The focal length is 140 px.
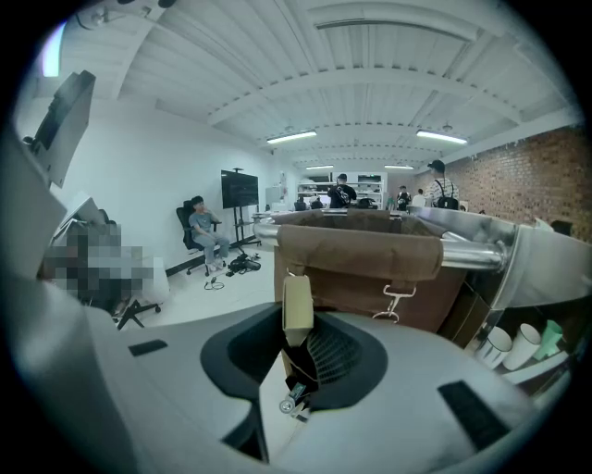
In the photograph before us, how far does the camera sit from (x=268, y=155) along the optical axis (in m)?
4.139

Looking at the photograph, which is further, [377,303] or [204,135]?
[204,135]

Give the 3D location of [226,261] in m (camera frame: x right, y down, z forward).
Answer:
(-1.421, 0.548, 2.606)

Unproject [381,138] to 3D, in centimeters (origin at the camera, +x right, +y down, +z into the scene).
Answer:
(235.9, -266.9, 306.9)

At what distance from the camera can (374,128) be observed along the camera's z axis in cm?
268.3

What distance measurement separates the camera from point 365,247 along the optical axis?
113 mm

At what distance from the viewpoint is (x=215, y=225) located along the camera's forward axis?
2.397 m

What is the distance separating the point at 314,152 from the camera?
173.57 inches

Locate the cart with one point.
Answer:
[462,248]

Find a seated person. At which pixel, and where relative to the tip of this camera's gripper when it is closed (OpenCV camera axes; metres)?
[203,232], offset (-1.562, -0.078, 1.974)

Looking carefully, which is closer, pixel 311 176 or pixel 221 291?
pixel 221 291

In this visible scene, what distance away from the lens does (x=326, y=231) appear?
13.6 centimetres

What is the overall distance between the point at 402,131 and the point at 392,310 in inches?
173.52

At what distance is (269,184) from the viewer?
429.4 cm

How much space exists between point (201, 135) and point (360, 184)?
4898 mm

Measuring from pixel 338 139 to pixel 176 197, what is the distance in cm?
423.3

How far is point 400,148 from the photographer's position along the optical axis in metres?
3.345

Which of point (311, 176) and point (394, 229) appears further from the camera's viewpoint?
point (311, 176)

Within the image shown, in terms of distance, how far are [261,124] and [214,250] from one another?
3022 mm
